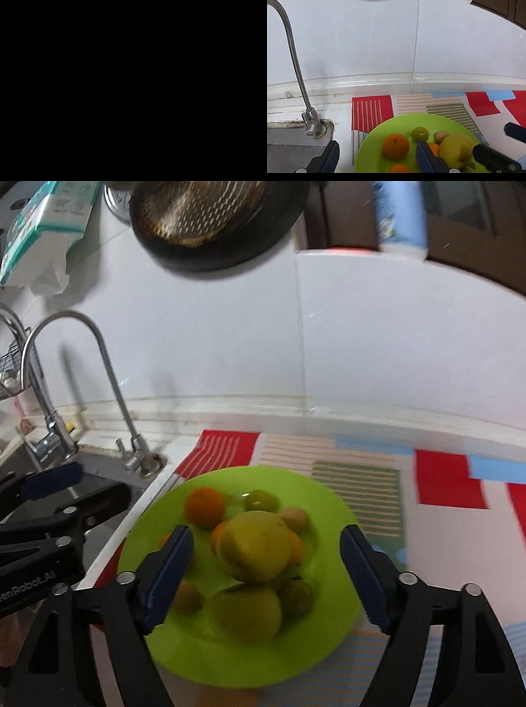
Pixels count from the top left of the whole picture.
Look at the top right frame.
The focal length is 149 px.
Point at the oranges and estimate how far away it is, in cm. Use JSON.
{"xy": [395, 144], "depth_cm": 21.5}
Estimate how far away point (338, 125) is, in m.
0.30
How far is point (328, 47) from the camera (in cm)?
28.5
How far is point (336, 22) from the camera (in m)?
0.25
